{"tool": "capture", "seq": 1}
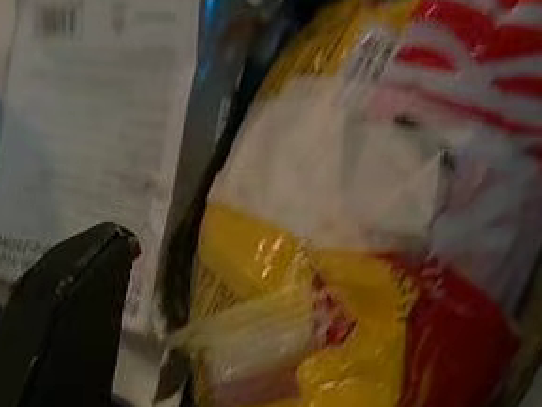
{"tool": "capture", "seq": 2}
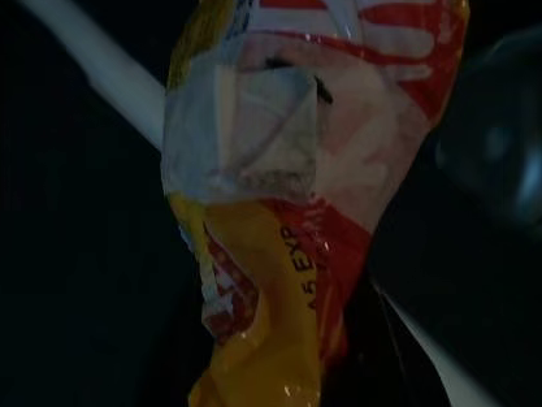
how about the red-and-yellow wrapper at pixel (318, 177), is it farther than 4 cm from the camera yes
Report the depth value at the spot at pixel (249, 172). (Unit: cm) 6.5
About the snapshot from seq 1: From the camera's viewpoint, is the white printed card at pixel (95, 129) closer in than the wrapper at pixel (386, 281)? no
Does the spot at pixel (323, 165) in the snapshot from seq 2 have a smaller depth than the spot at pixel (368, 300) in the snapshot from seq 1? yes
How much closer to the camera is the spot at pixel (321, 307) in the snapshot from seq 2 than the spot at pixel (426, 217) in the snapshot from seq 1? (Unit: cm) 6.9
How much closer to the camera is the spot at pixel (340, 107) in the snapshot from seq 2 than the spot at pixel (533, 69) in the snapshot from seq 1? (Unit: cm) 7.4
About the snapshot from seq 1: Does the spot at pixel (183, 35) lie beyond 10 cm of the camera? yes
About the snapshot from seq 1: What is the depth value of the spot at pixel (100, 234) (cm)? 10.4
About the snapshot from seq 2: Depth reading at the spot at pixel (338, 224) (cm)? 6.8
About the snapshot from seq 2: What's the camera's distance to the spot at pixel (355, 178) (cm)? 6.9
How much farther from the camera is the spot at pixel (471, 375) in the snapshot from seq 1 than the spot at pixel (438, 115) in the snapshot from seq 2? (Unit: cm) 5.8
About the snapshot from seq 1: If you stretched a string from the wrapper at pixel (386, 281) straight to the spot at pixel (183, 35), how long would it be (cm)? 8.8
